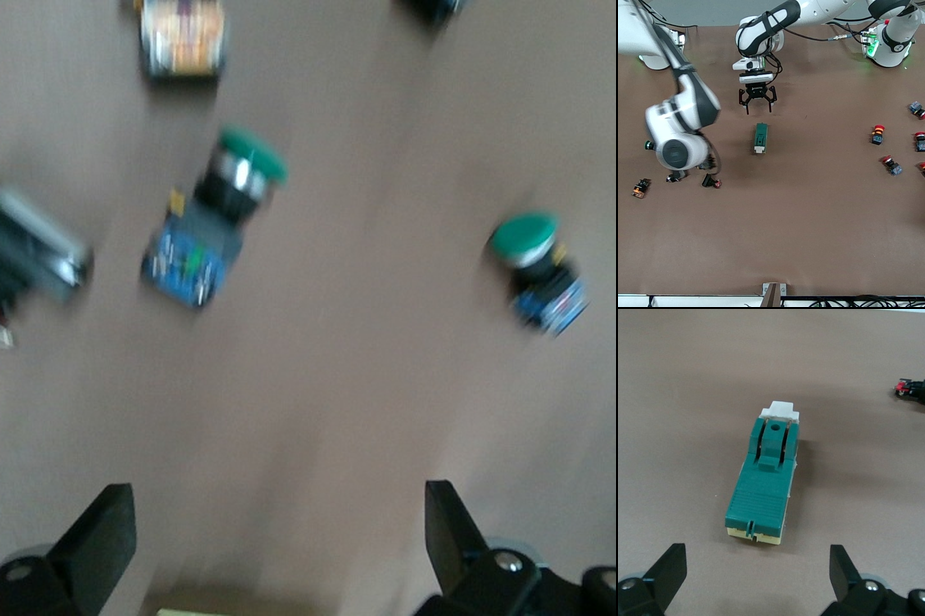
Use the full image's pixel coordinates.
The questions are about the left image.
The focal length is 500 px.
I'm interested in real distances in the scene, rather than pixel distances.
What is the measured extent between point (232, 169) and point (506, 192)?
0.619ft

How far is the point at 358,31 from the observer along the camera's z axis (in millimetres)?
259

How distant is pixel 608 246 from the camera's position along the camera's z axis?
1.194ft

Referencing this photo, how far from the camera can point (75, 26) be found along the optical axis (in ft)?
0.693

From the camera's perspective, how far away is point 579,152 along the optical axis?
1.097 feet

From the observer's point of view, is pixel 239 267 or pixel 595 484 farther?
pixel 595 484

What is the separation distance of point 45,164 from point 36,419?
4.67 inches

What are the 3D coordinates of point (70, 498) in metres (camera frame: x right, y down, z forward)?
(-0.120, 0.096, 0.249)

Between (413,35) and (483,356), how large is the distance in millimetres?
204

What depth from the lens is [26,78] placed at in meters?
0.208

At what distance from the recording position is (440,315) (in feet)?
1.038

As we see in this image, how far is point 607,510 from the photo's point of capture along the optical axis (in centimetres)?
42.9

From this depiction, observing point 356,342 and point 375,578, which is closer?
point 356,342

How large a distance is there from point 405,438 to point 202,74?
243 mm

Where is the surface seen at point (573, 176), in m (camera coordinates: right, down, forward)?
(0.183, -0.090, 0.337)

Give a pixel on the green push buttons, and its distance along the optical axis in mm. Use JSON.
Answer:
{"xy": [213, 217], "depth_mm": 222}

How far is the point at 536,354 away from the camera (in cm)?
35.7

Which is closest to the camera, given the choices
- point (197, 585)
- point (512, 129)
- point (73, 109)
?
point (73, 109)
